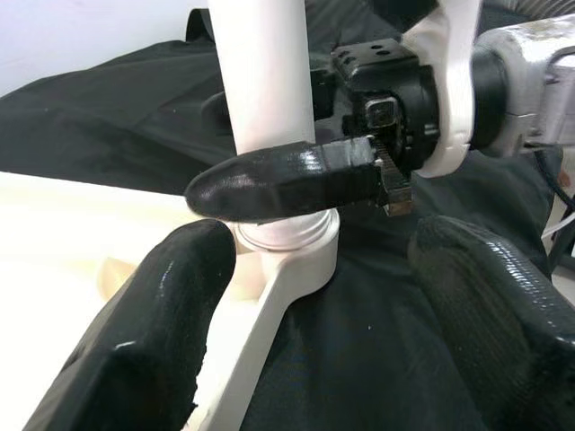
Depth to pixel (305, 38), please.
Along the camera's viewing axis, pixel (305, 38) is 0.143 m out.
Let me know the depth of pixel (406, 153).
In this image, the depth of pixel (406, 153) is roughly 0.154 m.
which is nearer, pixel (406, 87) or pixel (260, 245)
When pixel (406, 87) and pixel (260, 245) are compared by distance to the camera, the closer is pixel (406, 87).
In the actual world, pixel (406, 87) is how far from pixel (273, 402)?
Between pixel (406, 87) and pixel (273, 402), the distance is 0.148 m.
